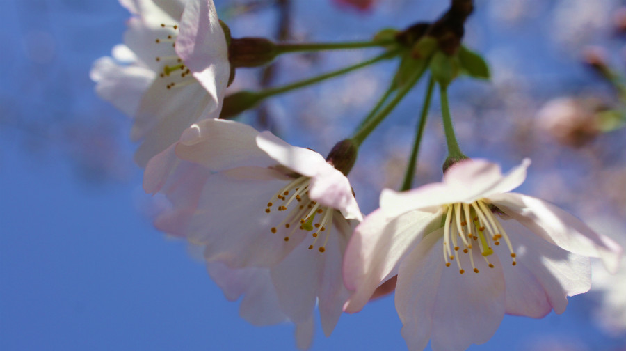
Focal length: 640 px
How far is it from the flower stalk joint at (251, 51) over to the flower center at (301, 212)?
(A) 19.0 cm
(B) 9.3 cm
(C) 2.2 cm
(D) 4.6 cm
(C)
How far is the green flower stem at (321, 76) from where the picture was taken?
(A) 4.1 cm
(B) 9.4 cm
(C) 6.2 cm
(D) 14.3 cm
(B)
Distance from camera to the flower stalk joint at (251, 51): does it exceed 21 cm?
(A) Yes
(B) No
(B)
